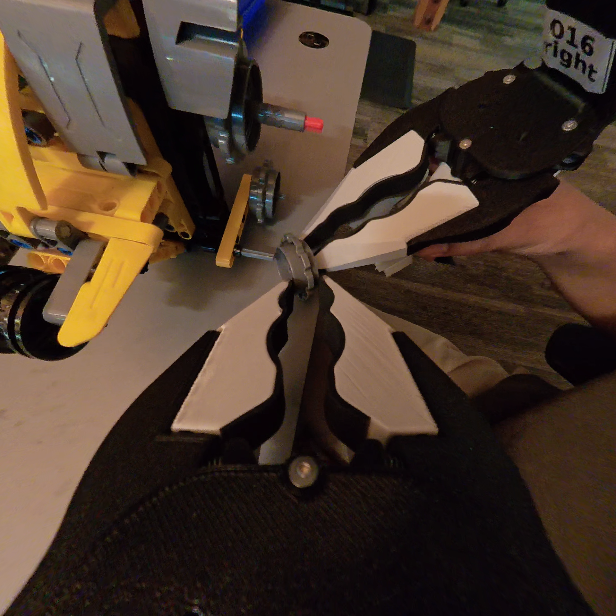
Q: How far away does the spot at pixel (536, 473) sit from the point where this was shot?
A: About 0.15m.
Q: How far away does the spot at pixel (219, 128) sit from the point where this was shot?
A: About 0.09m.
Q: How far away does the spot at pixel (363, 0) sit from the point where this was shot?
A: About 1.83m.
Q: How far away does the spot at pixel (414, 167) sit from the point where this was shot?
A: About 0.15m.
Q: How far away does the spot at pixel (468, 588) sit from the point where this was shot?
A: About 0.04m.
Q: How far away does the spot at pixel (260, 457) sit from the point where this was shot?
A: About 0.13m.
